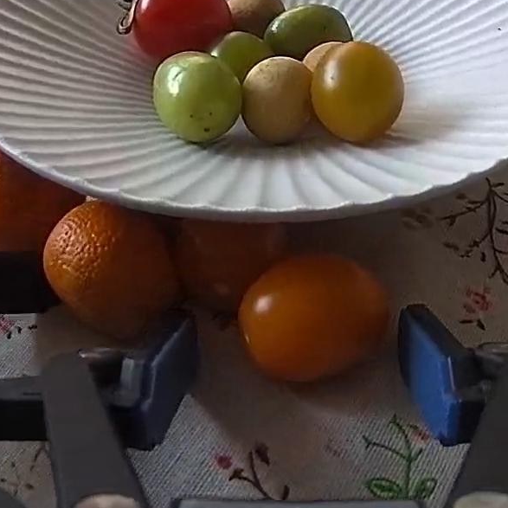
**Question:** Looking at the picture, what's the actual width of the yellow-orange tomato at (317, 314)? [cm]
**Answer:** 3.5 cm

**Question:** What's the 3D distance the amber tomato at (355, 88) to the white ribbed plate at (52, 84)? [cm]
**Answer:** 10.0 cm

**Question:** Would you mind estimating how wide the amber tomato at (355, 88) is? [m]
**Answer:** 0.029 m

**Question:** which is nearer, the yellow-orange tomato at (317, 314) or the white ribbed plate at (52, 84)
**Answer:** the yellow-orange tomato

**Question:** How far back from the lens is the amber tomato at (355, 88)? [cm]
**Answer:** 18.7 cm

